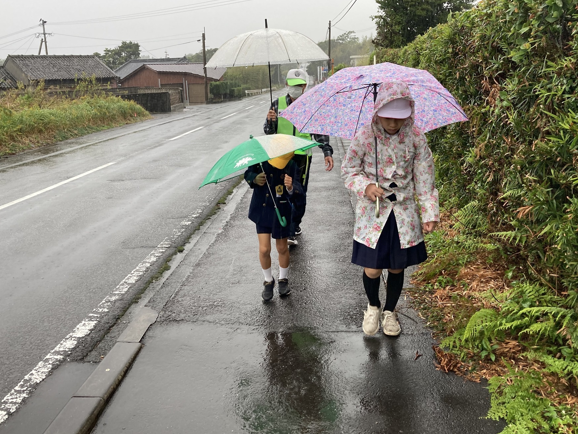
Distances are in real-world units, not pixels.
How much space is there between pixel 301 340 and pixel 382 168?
142 centimetres

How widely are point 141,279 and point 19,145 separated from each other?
506 inches

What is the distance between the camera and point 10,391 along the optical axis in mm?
3277

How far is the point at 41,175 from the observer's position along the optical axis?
428 inches

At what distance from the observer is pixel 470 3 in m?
23.4

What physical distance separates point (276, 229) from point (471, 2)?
78.1 feet

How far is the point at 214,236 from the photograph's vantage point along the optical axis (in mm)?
6403

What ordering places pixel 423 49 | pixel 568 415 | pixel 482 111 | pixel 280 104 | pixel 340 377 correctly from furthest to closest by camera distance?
1. pixel 423 49
2. pixel 280 104
3. pixel 482 111
4. pixel 340 377
5. pixel 568 415

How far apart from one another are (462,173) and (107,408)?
4.17 m

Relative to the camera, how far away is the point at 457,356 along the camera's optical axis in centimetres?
337

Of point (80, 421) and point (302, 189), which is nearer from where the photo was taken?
point (80, 421)

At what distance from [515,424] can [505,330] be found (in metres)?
0.89

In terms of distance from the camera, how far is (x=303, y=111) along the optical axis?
13.0 ft

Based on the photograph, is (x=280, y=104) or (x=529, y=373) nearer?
(x=529, y=373)

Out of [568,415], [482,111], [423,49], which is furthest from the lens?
[423,49]

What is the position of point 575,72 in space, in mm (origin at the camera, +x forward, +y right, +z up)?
(2769, 1617, 814)

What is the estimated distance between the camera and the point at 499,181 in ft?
13.0

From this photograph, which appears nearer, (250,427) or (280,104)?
(250,427)

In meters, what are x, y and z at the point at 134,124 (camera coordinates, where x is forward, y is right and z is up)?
(24.22, -7.66, 4.58)

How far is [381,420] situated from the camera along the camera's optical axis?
2.81 metres

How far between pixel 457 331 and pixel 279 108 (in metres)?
2.80

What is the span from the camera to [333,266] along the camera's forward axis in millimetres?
5165

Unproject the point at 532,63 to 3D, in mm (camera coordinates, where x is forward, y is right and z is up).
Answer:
(3273, 1627, 1023)
